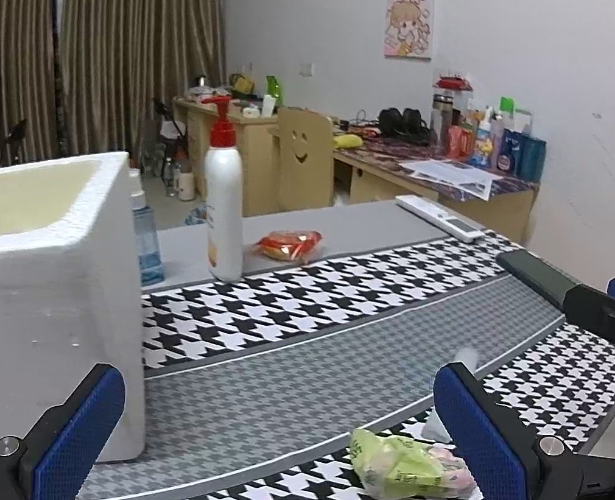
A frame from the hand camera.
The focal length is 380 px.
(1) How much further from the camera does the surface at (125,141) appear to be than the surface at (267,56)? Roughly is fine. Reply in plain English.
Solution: Compared with the surface at (267,56), the surface at (125,141) is farther from the lens by 0.7 meters.
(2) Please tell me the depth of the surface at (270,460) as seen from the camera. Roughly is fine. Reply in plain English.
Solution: The range from the camera to the surface at (270,460) is 0.2 meters.
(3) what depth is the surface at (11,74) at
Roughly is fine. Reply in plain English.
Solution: The surface at (11,74) has a depth from the camera of 2.4 meters.
